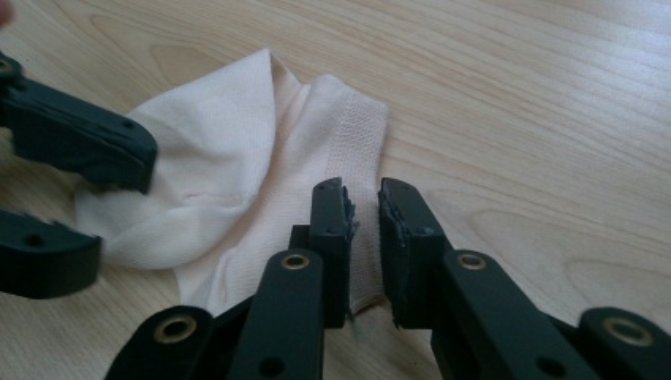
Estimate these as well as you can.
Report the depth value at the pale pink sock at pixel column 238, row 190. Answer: 9.8 cm
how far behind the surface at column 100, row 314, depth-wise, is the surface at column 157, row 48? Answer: 6.5 cm
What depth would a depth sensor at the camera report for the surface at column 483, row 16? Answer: 15.5 cm
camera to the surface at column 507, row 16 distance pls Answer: 15.3 cm
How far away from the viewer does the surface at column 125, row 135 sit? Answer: 9.0 cm
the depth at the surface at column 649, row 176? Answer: 10.9 cm
